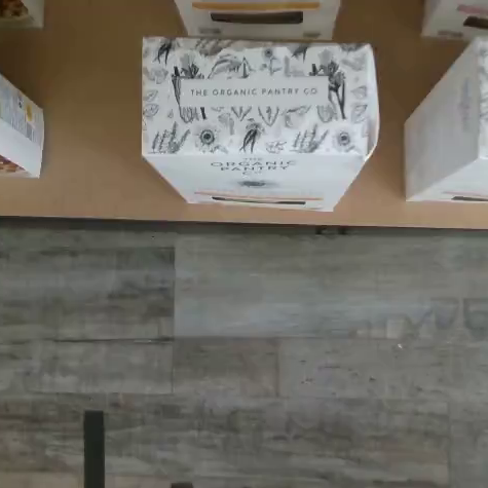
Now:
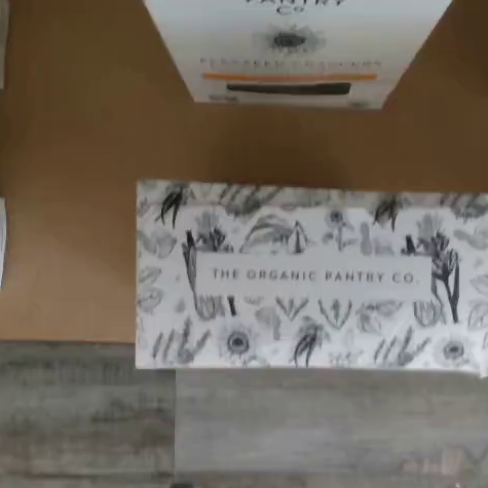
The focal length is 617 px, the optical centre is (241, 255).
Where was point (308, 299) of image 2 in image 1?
[251, 107]
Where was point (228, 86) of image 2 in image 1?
[212, 16]
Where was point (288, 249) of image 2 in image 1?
[238, 75]
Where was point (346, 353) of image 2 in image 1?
[276, 143]
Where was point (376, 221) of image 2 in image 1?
[294, 55]
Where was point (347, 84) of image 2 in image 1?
[300, 13]
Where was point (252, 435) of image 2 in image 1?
[235, 308]
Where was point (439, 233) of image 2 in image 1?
[332, 61]
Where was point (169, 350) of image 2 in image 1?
[163, 143]
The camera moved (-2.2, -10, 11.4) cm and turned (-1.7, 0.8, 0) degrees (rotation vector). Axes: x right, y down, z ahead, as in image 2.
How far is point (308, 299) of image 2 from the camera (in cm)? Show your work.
Same point in image 1: (251, 107)
Lens distortion: small
Without the rotation = (251, 107) rotated by (1.7, -0.8, 0) degrees = (242, 88)
Shift in y = 88 - 299 = -211 px
Pixels from centre = 88 - 255 = -167 px
Depth = (focal length × move down - pixels from centre × move ahead) / shift = (617 × (-10) - (-167) × 11.4) / (-211) = (-6170 - (-1903.8)) / (-211) = -4266.2 / (-211) = 20.2 cm
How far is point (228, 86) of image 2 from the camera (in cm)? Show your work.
Same point in image 1: (212, 16)
Lens distortion: small
Without the rotation = (212, 16) rotated by (1.7, -0.8, 0) degrees = (203, -5)
Shift in y = -5 - 86 = -91 px
Pixels from centre = -5 - 255 = -260 px
Depth = (focal length × move down - pixels from centre × move ahead) / shift = (617 × (-10) - (-260) × 11.4) / (-91) = (-6170 - (-2964)) / (-91) = -3206 / (-91) = 35.2 cm
